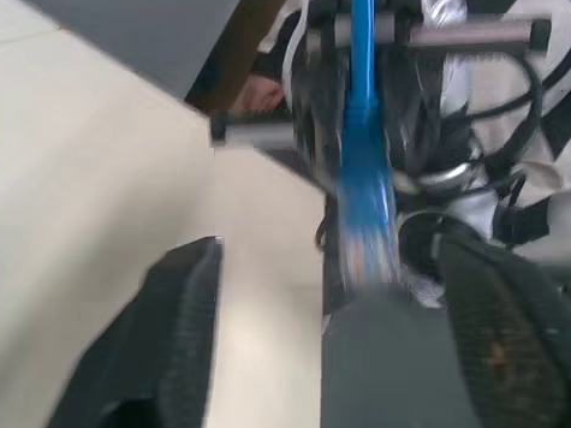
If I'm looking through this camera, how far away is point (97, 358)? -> 6.5 centimeters
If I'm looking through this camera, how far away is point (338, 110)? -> 12.8 centimeters
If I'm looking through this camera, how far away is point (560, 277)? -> 32.3 centimeters
